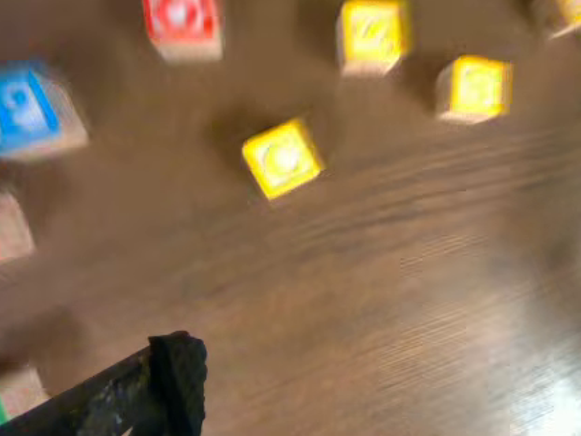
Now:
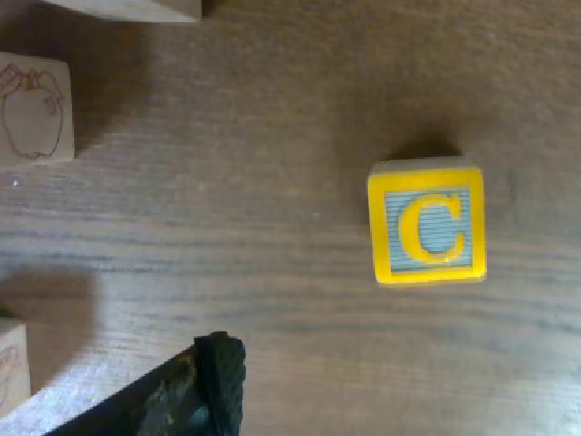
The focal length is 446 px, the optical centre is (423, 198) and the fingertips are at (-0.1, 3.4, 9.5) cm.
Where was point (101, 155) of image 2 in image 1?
[48, 232]
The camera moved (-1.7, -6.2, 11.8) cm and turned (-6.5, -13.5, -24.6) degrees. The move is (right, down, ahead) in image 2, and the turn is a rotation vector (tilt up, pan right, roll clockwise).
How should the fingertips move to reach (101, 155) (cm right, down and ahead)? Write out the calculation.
In image 1: (48, 232)
Lens distortion: small
Without the rotation = (48, 232) rotated by (6.5, 13.5, 24.6) degrees = (220, 63)
Parallax in x = 220 - 101 = 119 px
Pixels from centre = 220 - 423 = -203 px
Depth = (focal length * move right - pixels from centre * move ahead) / parallax = (446 * (-1.7) - (-203) * 11.8) / 119 = (-758.2 - (-2395.4)) / 119 = 1637.2 / 119 = 13.8 cm
Right of the camera = (x - centre x) * depth / focal length = (101 - 423) * 13.8 / 446 = -10.0 cm
Down from the camera = (y - centre y) * depth / focal length = (155 - 198) * 13.8 / 446 = -1.3 cm
From the fingertips = (right, down, depth) - fingertips = (-10.0, -1.3, 13.8) - (-0.1, 3.4, 9.5) = (-9.9, -4.7, 4.3) cm
If I closed now, would that point be between the fingertips? no
